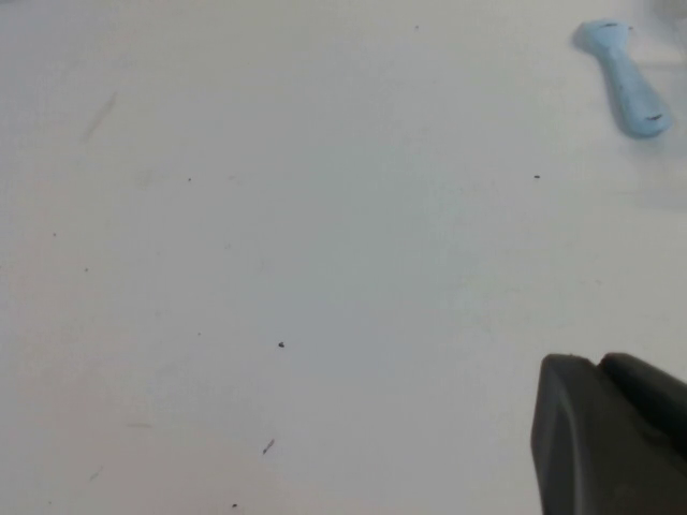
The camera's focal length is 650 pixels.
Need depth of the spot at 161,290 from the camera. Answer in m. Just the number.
0.364

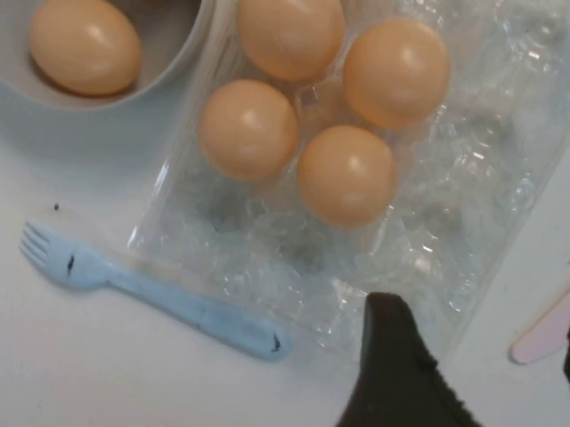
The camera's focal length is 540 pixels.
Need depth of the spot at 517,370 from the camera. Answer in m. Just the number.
0.274

